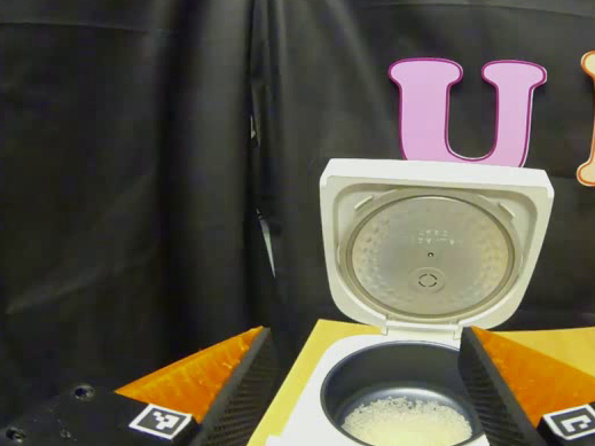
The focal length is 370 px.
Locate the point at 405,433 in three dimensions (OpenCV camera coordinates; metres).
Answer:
(0.116, 0.311, 0.380)

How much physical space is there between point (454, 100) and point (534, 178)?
383 mm

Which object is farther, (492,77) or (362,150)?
(362,150)

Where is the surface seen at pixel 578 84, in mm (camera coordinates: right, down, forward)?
(498, -272, 467)

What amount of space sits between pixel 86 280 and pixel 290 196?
1.408 feet

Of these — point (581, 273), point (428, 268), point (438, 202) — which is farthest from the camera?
point (581, 273)

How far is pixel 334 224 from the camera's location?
368 mm

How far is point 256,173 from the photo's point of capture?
2.408ft

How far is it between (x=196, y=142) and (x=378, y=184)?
0.410 m

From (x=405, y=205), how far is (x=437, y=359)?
0.791ft

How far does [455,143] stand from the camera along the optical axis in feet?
2.044

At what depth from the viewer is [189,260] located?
677 mm

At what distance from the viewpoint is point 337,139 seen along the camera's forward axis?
68.5cm

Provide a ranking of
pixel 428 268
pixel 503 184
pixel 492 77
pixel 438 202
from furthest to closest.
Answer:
pixel 492 77, pixel 428 268, pixel 438 202, pixel 503 184

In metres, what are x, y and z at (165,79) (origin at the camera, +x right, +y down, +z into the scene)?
(-0.224, -0.250, 0.525)

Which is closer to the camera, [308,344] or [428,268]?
[428,268]

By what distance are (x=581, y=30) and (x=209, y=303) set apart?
942mm

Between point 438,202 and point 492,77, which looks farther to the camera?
point 492,77

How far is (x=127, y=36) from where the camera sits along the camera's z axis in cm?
43.8

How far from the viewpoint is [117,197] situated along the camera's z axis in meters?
0.493

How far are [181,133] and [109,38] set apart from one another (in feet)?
0.763

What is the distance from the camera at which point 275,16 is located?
603 millimetres

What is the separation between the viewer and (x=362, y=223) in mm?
363
